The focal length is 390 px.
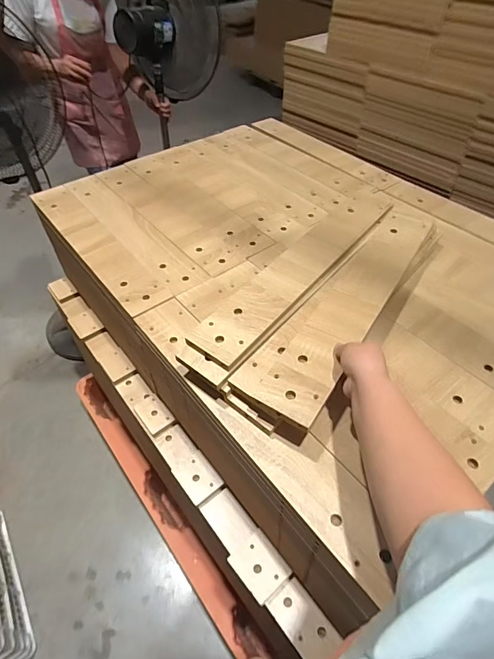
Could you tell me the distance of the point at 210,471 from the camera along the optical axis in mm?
785

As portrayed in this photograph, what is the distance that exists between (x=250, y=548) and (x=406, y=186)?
3.041ft

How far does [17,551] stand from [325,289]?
51.83 inches

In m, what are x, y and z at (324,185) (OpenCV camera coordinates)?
(0.203, -0.378, 1.017)

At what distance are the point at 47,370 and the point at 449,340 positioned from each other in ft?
5.459

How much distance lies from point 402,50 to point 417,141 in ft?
0.827

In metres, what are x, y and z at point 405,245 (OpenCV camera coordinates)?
(0.304, -0.160, 0.743)

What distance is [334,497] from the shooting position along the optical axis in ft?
1.654

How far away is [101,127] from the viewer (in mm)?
1815

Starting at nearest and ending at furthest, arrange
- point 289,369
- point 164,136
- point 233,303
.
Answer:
1. point 289,369
2. point 233,303
3. point 164,136

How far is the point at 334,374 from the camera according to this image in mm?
557

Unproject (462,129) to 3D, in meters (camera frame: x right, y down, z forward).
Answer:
(0.614, -0.571, 1.106)

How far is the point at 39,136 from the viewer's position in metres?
1.227

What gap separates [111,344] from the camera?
102.7 cm

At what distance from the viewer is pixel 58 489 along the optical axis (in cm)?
139.0

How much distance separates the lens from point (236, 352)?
582 mm

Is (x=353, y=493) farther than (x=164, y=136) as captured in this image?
No

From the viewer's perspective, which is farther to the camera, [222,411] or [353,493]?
[222,411]

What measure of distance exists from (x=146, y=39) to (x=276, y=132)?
66.4cm

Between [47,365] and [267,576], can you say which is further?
[47,365]

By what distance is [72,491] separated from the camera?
138.1 centimetres

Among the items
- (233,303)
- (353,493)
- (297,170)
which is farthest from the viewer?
(297,170)

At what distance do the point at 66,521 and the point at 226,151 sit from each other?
1.319 meters
